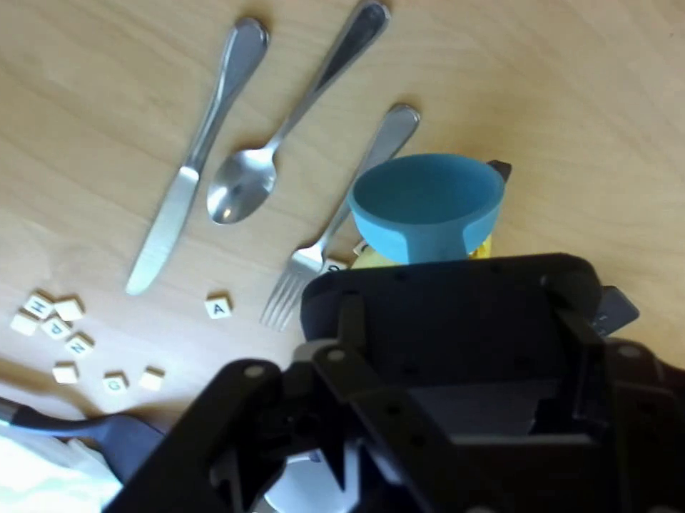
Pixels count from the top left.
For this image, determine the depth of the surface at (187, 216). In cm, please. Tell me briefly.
42.2 cm or so.
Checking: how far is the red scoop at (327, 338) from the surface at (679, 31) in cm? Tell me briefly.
I don't see the red scoop anywhere in the frame.
